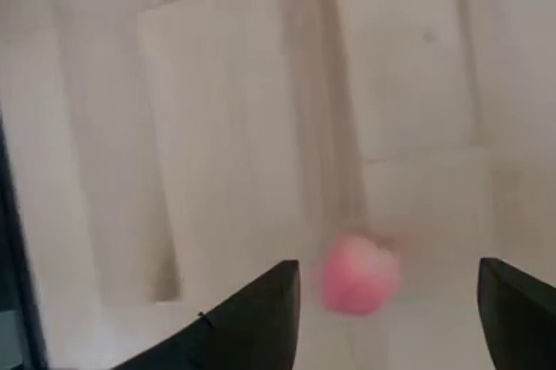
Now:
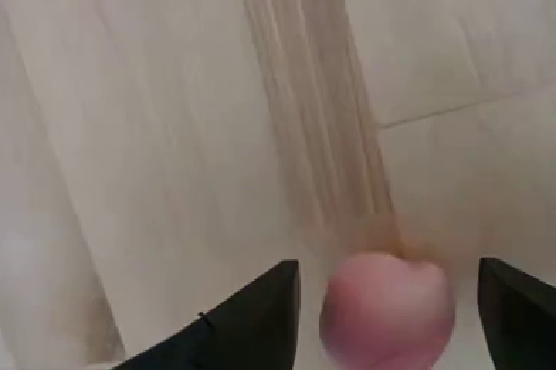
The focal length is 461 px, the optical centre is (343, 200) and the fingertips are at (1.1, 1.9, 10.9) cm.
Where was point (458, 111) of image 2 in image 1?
[413, 156]
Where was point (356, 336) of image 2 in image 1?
[339, 286]
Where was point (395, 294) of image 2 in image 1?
[366, 262]
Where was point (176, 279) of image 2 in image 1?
[225, 249]
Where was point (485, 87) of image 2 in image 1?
[429, 143]
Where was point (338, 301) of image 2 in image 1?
[330, 265]
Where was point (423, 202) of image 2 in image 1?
[387, 209]
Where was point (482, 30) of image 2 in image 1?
[429, 110]
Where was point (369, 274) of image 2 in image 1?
[351, 249]
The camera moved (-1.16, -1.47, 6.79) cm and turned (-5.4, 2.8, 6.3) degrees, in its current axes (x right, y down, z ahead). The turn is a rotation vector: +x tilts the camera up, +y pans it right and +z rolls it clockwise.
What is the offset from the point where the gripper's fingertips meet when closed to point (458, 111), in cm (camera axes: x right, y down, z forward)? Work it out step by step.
Same point in image 1: (413, 156)
Lens distortion: small
Corrected for the turn = (413, 156) rotated by (5.4, -2.8, -6.3) degrees = (383, 106)
Shift in x = 383 - 458 = -75 px
Pixels from centre = 383 - 343 = 40 px
Depth = (focal length · move right - pixels from centre · move ahead) / shift = (461 · (-1.16) - 40 · 6.79) / (-75) = (-534.76 - 271.6) / (-75) = -806.36 / (-75) = 10.8 cm
Right of the camera = (x - centre x) · depth / focal length = (458 - 343) · 10.8 / 461 = 2.7 cm
Down from the camera = (y - centre y) · depth / focal length = (111 - 200) · 10.8 / 461 = -2.1 cm
Offset = (right, down, depth) - fingertips = (2.7, -2.1, 10.8) - (1.1, 1.9, 10.9) = (1.6, -4.0, -0.1) cm
Between the fingers? no
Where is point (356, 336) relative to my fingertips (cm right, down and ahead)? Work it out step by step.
Same point in image 1: (339, 286)
Lens distortion: small
Corrected for the turn = (339, 286) rotated by (5.4, -2.8, -6.3) degrees = (324, 243)
Shift in y = 243 - 336 = -93 px
Pixels from centre = 243 - 200 = 43 px
Depth = (focal length · move down - pixels from centre · move ahead) / shift = (461 · (-1.47) - 43 · 6.79) / (-93) = (-677.67 - 291.97) / (-93) = -969.64 / (-93) = 10.4 cm
Right of the camera = (x - centre x) · depth / focal length = (356 - 343) · 10.4 / 461 = 0.3 cm
Down from the camera = (y - centre y) · depth / focal length = (336 - 200) · 10.4 / 461 = 3.1 cm
Offset = (right, down, depth) - fingertips = (0.3, 3.1, 10.4) - (1.1, 1.9, 10.9) = (-0.8, 1.2, -0.5) cm
Between the fingers? yes
